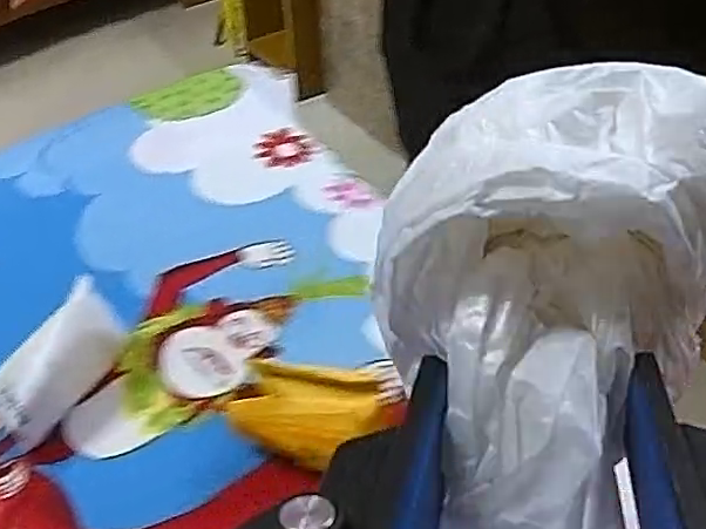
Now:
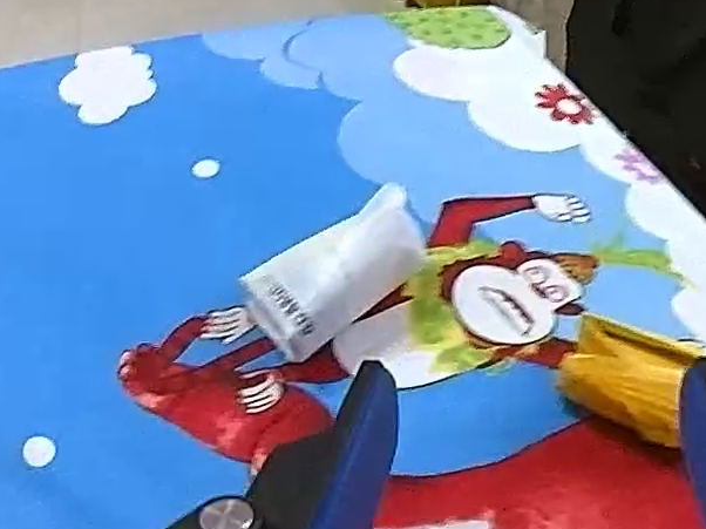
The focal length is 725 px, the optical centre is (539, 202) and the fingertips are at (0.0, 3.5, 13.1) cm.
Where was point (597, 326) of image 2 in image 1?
[259, 369]
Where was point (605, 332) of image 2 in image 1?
[267, 373]
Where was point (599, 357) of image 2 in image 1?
[261, 398]
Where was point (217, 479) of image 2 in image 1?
out of view
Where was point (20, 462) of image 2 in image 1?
out of view
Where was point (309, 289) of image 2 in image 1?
[22, 385]
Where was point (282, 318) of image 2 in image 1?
[8, 414]
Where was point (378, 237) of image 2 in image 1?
[71, 327]
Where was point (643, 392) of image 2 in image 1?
[296, 425]
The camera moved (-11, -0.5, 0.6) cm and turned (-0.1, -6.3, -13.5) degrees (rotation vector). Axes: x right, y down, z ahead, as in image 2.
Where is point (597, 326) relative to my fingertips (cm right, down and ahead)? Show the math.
Same point in image 1: (259, 369)
Lens distortion: too large to triangulate
Depth by eye ≈ 26.1 cm
Right of the camera = (x - centre x) * depth / focal length = (597 - 539) * 26.1 / 725 = 2.1 cm
Down from the camera = (y - centre y) * depth / focal length = (326 - 202) * 26.1 / 725 = 4.5 cm
From the fingertips = (right, down, depth) - fingertips = (2.1, 4.5, 26.1) - (0.0, 3.5, 13.1) = (2.1, 1.0, 13.0) cm
If I closed now, would that point be between the fingertips? no
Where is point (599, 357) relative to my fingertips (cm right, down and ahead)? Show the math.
Same point in image 1: (261, 398)
Lens distortion: too large to triangulate
Depth by eye ≈ 24.5 cm
Right of the camera = (x - centre x) * depth / focal length = (599 - 539) * 24.5 / 725 = 2.0 cm
Down from the camera = (y - centre y) * depth / focal length = (357 - 202) * 24.5 / 725 = 5.2 cm
From the fingertips = (right, down, depth) - fingertips = (2.0, 5.2, 24.5) - (0.0, 3.5, 13.1) = (2.0, 1.7, 11.4) cm
If I closed now, would that point be between the fingertips? no
